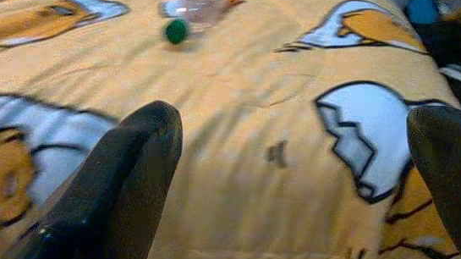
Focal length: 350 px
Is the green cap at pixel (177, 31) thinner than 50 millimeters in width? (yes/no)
Yes.
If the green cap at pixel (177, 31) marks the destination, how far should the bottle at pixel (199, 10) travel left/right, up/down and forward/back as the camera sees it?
18 millimeters to the left, 35 millimeters down and 41 millimeters back.
